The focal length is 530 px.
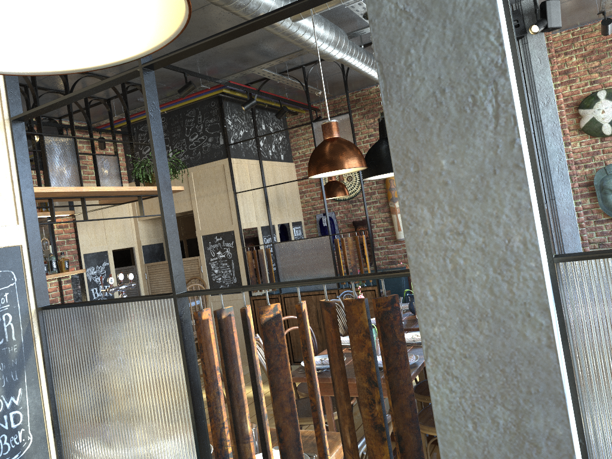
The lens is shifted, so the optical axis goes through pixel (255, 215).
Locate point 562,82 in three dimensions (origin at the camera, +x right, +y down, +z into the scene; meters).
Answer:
(3.53, -1.54, 6.08)

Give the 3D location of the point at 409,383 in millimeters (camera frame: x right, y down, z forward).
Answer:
(348, 381, 1192)

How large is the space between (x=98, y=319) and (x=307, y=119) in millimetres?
6449

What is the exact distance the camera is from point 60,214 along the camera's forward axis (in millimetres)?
6107

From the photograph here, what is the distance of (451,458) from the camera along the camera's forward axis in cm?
99

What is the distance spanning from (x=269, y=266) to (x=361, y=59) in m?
2.59

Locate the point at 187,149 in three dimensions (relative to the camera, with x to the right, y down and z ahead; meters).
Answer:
(-0.88, -0.85, 6.72)

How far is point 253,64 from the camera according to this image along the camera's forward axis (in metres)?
5.52

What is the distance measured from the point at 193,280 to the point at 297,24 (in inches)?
156

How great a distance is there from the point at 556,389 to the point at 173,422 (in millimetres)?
1033

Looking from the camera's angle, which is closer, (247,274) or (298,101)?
(247,274)

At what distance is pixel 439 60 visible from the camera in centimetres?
97

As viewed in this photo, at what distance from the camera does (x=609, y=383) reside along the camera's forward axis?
977 mm

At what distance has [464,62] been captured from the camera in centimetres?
95

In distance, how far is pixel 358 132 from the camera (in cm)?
736

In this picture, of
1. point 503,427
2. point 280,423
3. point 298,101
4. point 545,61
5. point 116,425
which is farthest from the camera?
point 298,101

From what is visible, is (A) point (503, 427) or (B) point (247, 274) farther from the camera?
(B) point (247, 274)

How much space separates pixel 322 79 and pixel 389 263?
4479mm

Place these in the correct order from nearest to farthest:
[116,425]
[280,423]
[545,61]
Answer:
[280,423]
[116,425]
[545,61]

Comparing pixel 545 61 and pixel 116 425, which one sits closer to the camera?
pixel 116 425

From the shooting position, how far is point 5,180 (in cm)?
180

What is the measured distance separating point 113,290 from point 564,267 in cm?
434

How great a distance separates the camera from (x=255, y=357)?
54.7 inches
